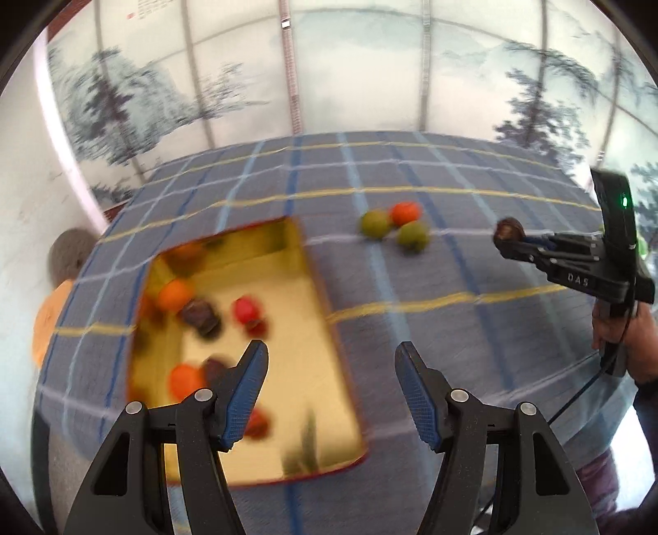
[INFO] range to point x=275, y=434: 16.7 cm
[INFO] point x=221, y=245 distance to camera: 25.9 cm
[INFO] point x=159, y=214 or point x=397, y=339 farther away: point x=159, y=214
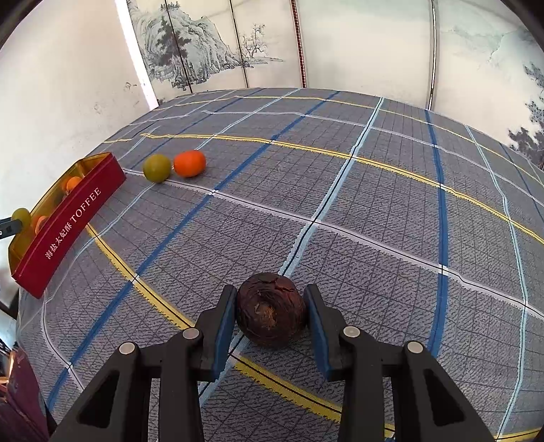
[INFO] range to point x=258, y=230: 16.8 cm
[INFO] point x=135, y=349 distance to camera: 5.7 cm
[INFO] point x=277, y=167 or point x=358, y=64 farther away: point x=358, y=64
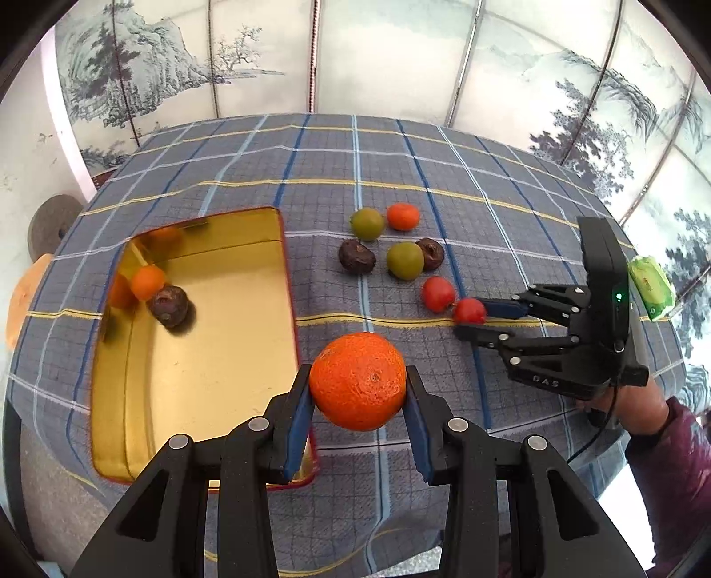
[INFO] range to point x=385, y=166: 39.9 cm
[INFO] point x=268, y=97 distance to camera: 77.0 cm
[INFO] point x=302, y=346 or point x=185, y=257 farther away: point x=185, y=257
